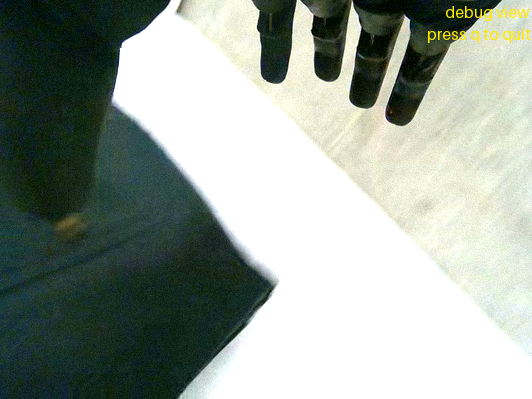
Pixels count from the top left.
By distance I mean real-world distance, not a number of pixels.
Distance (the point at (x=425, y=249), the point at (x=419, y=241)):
17 mm
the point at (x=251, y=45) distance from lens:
754 mm
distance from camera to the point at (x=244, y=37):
763 mm
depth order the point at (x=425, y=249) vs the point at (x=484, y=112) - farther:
The point at (x=425, y=249)
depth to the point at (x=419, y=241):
589 mm
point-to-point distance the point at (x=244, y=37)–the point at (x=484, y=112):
524 mm
